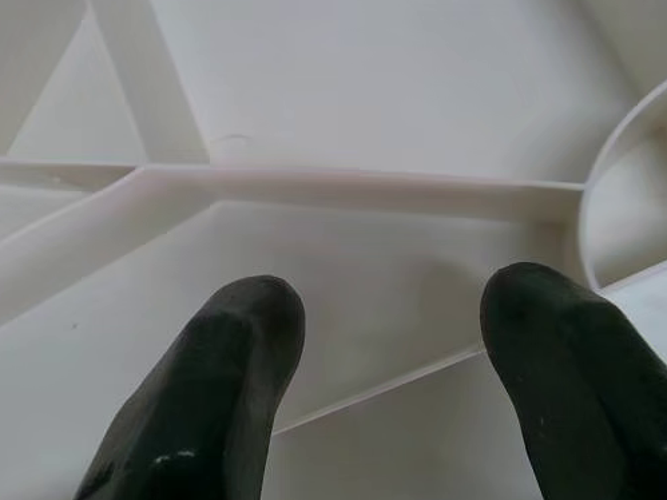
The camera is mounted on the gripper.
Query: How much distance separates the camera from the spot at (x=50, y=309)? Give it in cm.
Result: About 15.4cm from the camera.
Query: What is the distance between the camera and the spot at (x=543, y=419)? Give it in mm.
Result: The spot at (x=543, y=419) sits about 76mm away.
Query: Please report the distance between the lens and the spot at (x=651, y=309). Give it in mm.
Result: Its depth is about 113mm.
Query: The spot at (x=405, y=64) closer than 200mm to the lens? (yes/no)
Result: yes
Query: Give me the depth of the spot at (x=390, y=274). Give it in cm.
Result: 12.7cm or so.
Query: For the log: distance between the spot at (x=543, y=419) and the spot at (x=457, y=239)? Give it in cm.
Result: My estimate is 5.7cm.
